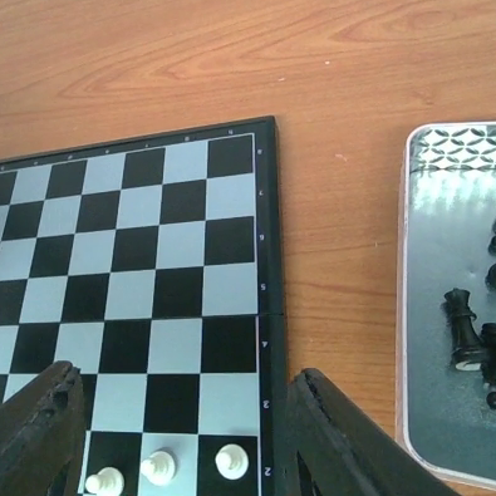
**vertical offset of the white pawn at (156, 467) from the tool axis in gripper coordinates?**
14.8 cm down

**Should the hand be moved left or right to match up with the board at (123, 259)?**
left

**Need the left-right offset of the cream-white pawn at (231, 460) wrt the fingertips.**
2.1 cm right

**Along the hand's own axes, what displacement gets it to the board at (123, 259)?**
4.3 cm left, 10.0 cm down, 20.5 cm forward

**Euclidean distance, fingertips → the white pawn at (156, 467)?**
17.2 cm

